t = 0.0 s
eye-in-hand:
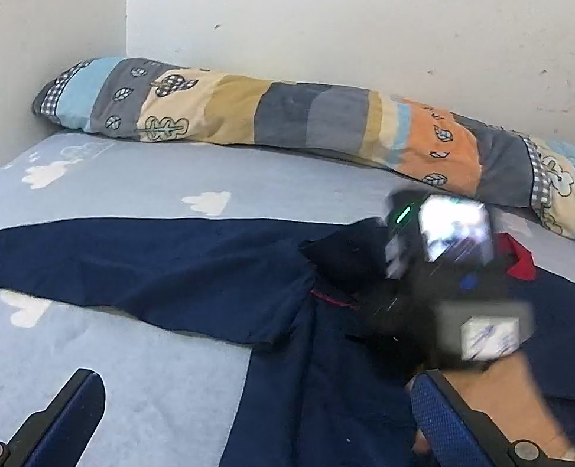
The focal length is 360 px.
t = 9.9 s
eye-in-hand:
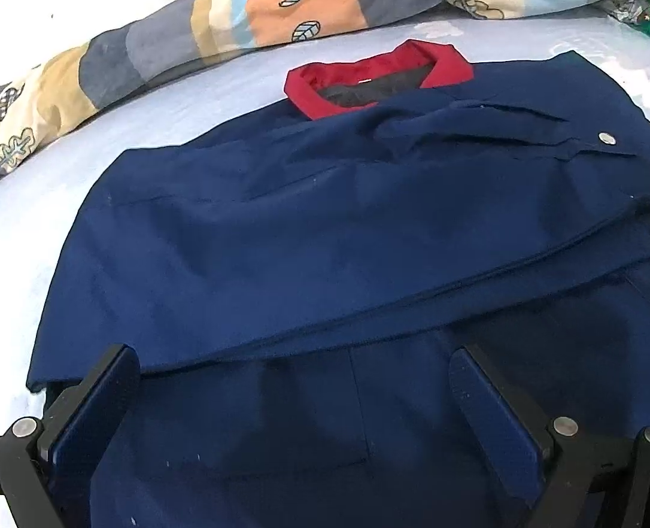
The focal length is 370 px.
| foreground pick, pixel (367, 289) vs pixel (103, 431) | pixel (103, 431) |
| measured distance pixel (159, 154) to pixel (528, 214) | 284 mm |
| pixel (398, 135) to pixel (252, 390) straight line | 177 mm |
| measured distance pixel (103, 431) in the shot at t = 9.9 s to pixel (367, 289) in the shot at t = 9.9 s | 132 mm |
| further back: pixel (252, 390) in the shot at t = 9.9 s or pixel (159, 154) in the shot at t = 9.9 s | pixel (159, 154) in the shot at t = 9.9 s |
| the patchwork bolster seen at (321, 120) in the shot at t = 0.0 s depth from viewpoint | 709 mm |
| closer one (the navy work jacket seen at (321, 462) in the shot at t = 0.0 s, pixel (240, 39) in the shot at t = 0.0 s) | the navy work jacket seen at (321, 462) in the shot at t = 0.0 s |
